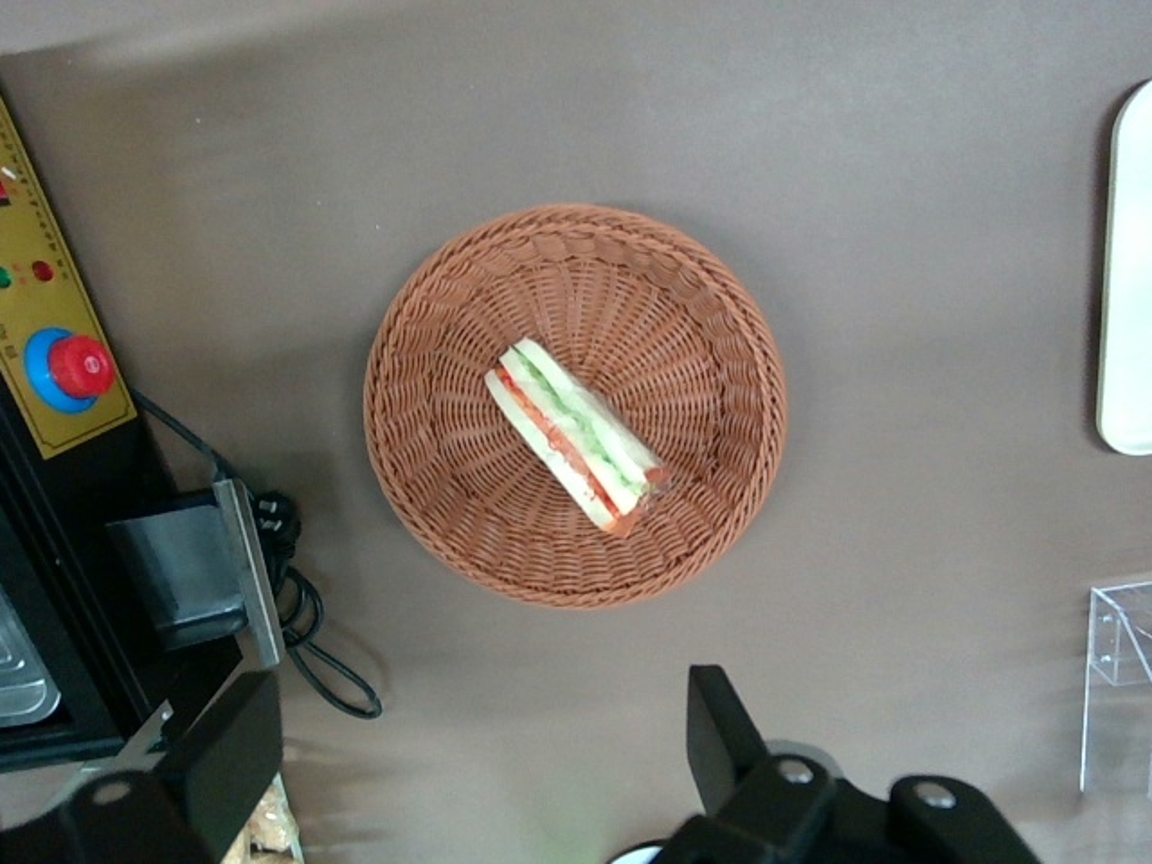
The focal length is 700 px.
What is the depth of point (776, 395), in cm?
46.9
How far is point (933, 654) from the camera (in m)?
0.600
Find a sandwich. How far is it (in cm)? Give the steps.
Position in the image: (578, 436)
Edges: (545, 463), (606, 405)
Apparent size = √((606 − 545)² + (463 − 405)²) = 84 px
Real size ≈ 5.6 cm
Distance from the camera = focal length × real size / apparent size = 700 × 5.6 / 84 = 46.7 cm
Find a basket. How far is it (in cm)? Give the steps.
Position in the image: (621, 296)
Edges: (364, 406), (785, 406)
Apparent size = 785 − 364 = 421 px
Real size ≈ 28.8 cm
Distance from the camera = focal length × real size / apparent size = 700 × 28.8 / 421 = 47.9 cm
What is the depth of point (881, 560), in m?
0.571
